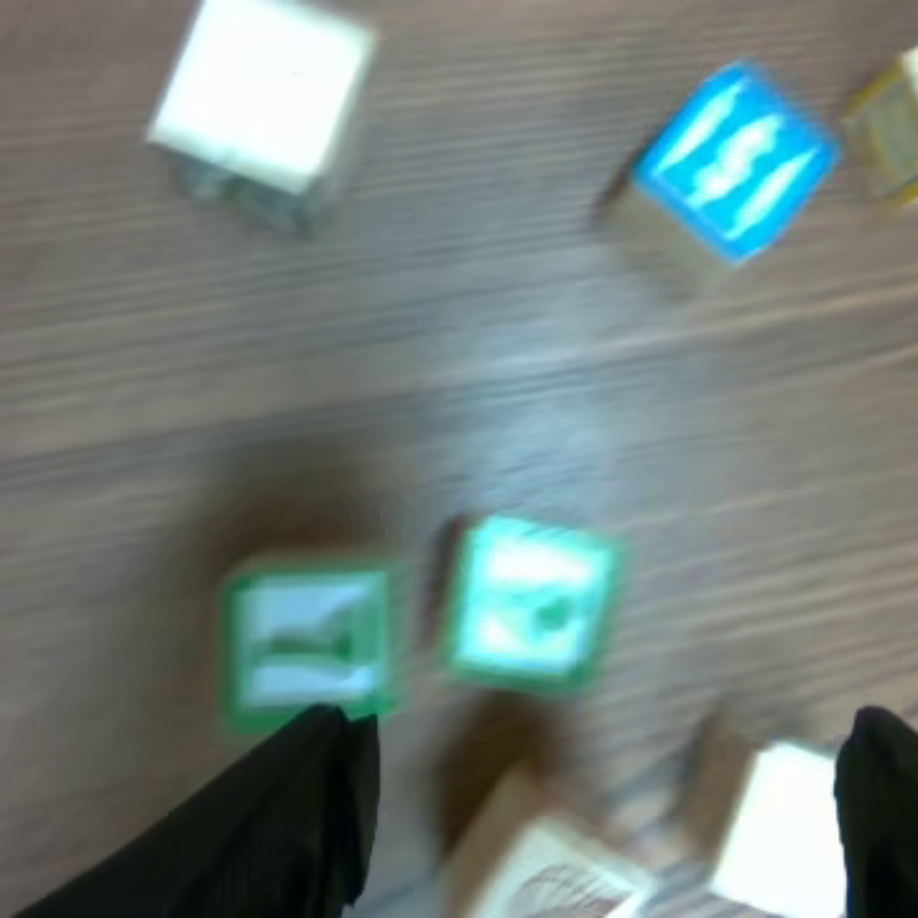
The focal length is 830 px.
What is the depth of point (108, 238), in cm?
17.5
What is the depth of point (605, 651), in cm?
19.4
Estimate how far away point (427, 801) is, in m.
0.184
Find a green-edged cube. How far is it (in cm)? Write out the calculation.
Pixel: (539, 572)
Opposite edges: (515, 687), (547, 526)
Span in the image = √((547 - 515)² + (687 - 526)²) = 164 px
Actual span ≈ 3.1 cm
Distance from the camera = focal length · actual span / span in the image = 830 · 3.1 / 164 = 15.7 cm
